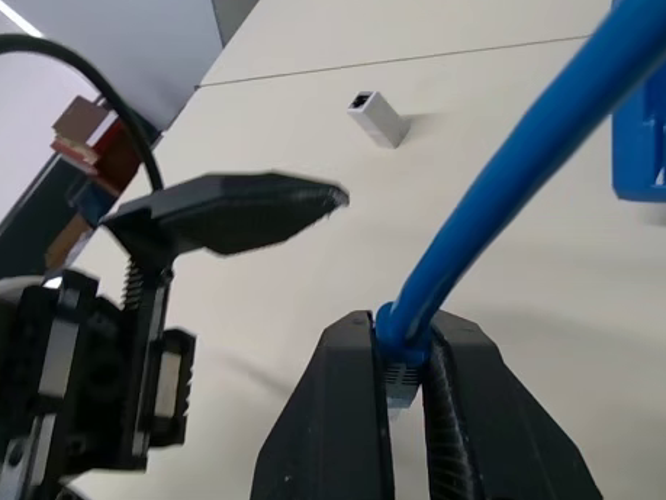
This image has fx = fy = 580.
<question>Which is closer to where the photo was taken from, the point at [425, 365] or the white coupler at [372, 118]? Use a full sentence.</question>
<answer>Of the white coupler at [372, 118] and the point at [425, 365], the one nearer the lens is the point at [425, 365].</answer>
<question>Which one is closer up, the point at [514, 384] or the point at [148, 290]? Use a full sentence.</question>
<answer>Of the point at [514, 384] and the point at [148, 290], nearest the camera position is the point at [514, 384].</answer>
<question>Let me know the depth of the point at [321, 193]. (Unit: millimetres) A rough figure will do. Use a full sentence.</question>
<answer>Measured from the camera, the point at [321, 193] is 138 mm away.</answer>
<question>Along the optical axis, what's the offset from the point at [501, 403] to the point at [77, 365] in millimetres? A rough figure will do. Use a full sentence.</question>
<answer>The camera's distance to the point at [77, 365] is greater than its distance to the point at [501, 403] by 88 mm.</answer>
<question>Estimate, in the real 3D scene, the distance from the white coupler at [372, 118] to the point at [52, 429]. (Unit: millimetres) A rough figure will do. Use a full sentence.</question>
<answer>As the crow flies, the white coupler at [372, 118] to the point at [52, 429] is 245 mm.</answer>
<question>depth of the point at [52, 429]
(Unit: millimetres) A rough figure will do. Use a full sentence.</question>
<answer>Looking through the camera, the point at [52, 429] is about 146 mm away.</answer>
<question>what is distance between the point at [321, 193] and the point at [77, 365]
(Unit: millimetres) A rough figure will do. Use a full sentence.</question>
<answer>The direct distance between the point at [321, 193] and the point at [77, 365] works out to 84 mm.</answer>
